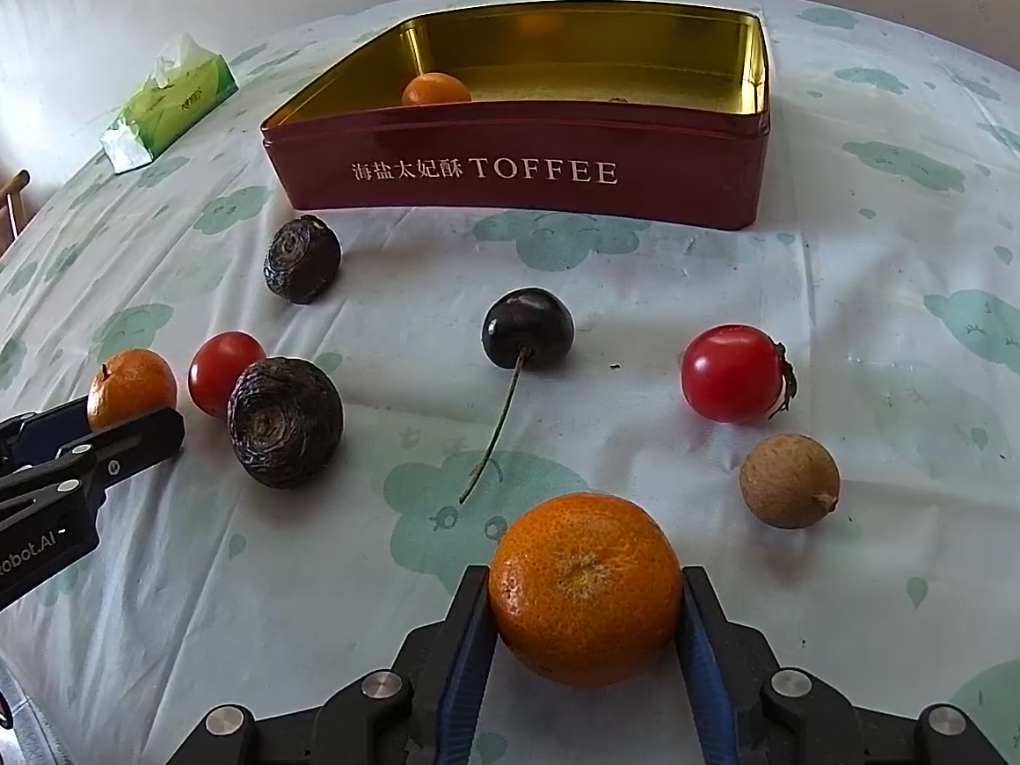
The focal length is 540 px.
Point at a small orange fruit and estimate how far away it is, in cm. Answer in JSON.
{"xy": [584, 574], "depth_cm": 10.1}
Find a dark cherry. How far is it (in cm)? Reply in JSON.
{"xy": [530, 320], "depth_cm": 15.5}
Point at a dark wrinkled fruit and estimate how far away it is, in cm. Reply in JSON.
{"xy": [286, 407], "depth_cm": 14.1}
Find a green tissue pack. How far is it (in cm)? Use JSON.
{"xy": [188, 82], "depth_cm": 33.8}
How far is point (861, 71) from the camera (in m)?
0.302
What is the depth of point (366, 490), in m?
0.151
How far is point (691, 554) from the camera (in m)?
0.135
